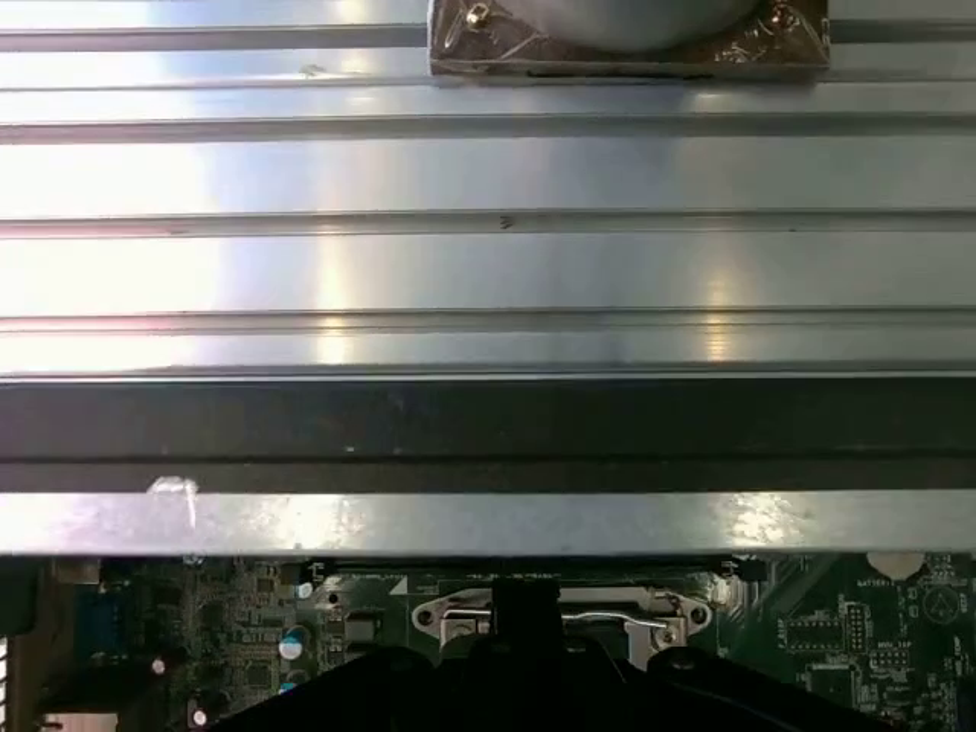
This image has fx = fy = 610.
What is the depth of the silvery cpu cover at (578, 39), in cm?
24.4
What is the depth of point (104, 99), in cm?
24.7
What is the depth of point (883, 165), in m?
0.247
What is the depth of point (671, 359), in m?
0.243
